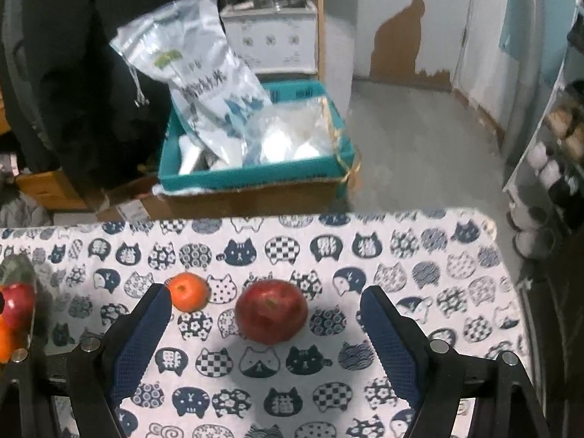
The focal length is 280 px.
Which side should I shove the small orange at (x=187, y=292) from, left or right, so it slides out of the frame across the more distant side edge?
left
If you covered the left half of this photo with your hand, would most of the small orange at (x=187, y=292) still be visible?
no
